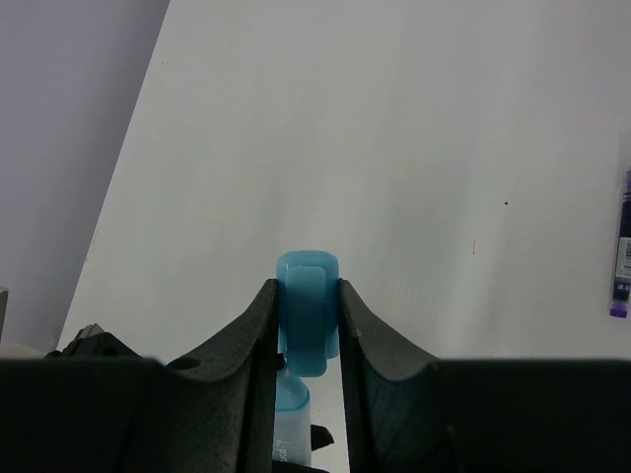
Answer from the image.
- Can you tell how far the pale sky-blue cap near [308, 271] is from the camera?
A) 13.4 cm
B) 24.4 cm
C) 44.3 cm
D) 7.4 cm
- A
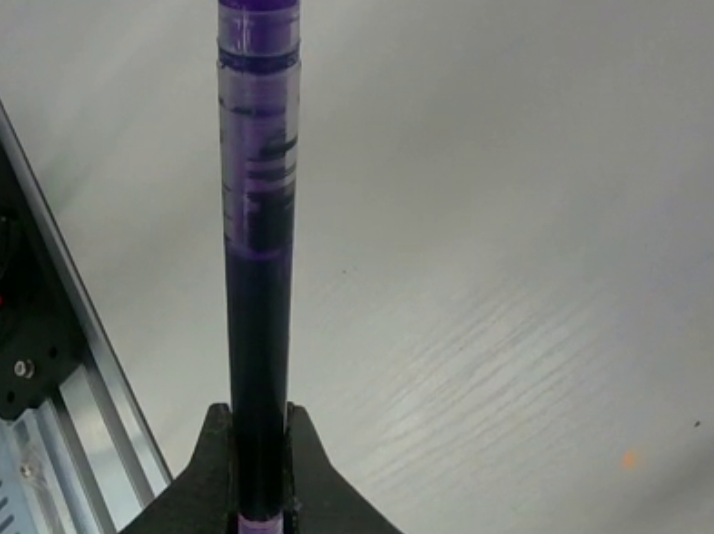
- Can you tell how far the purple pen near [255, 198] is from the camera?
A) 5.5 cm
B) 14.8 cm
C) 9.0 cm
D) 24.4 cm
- C
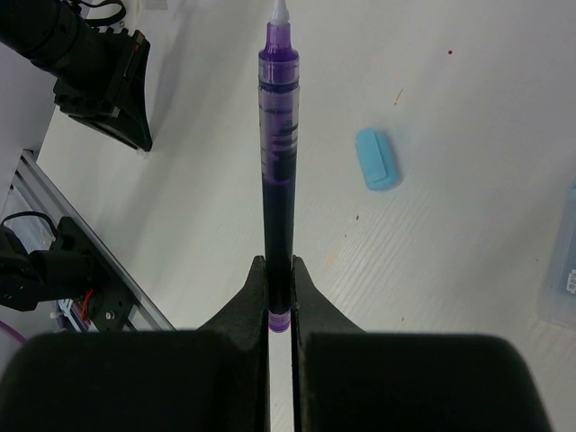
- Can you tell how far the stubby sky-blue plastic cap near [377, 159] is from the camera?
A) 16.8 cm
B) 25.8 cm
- B
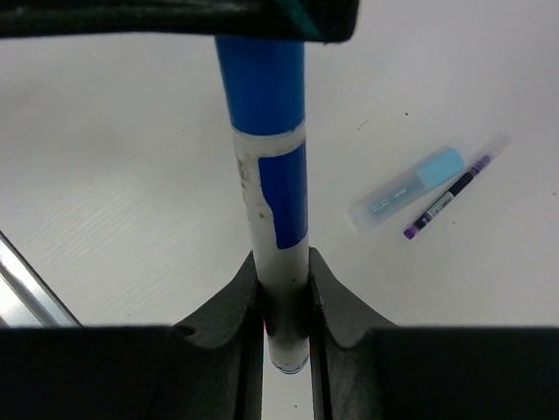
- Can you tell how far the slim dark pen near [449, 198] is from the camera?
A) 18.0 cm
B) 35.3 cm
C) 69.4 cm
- B
